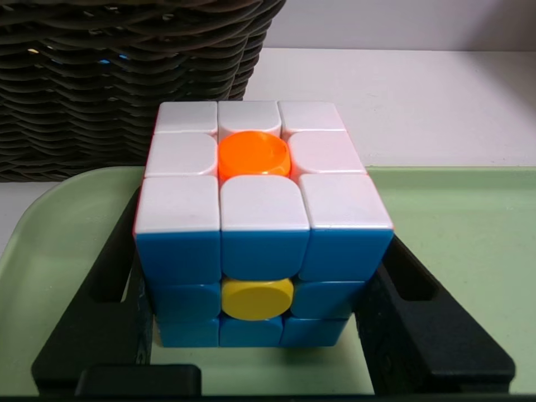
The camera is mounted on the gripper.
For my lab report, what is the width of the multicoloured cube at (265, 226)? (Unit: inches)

2.3 inches

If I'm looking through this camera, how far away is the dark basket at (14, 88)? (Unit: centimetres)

11.9 centimetres

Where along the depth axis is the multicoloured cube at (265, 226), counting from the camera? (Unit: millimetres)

82 millimetres

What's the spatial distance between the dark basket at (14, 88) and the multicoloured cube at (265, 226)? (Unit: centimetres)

9.7 centimetres

